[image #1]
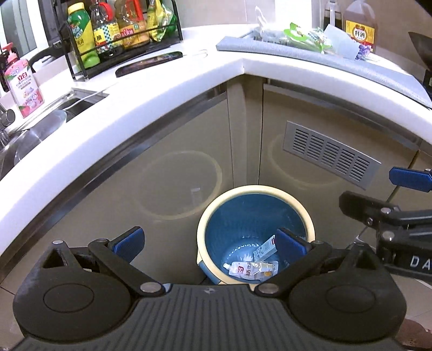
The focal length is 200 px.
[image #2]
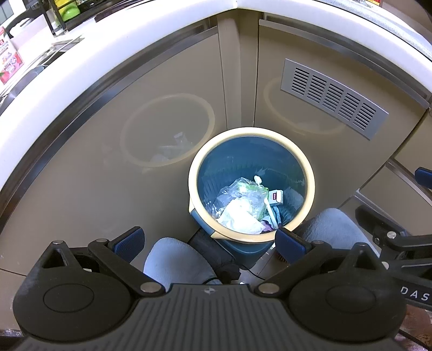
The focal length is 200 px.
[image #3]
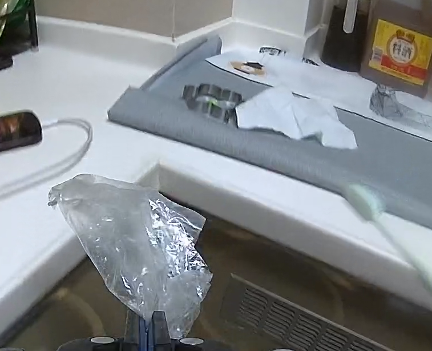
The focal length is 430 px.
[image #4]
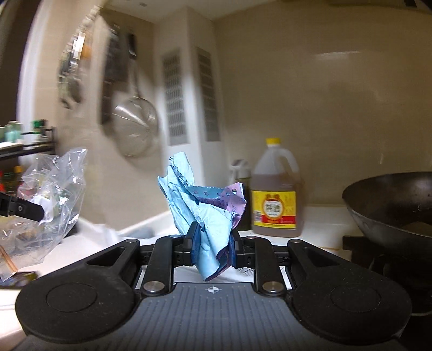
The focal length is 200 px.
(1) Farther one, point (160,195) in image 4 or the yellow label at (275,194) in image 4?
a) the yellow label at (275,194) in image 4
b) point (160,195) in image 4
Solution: b) point (160,195) in image 4
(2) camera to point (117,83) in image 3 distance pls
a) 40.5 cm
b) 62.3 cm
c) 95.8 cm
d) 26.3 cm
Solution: b) 62.3 cm
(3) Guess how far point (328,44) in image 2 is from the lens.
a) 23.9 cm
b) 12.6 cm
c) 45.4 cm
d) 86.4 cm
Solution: a) 23.9 cm
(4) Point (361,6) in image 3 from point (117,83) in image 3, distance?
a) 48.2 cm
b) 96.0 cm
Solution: a) 48.2 cm
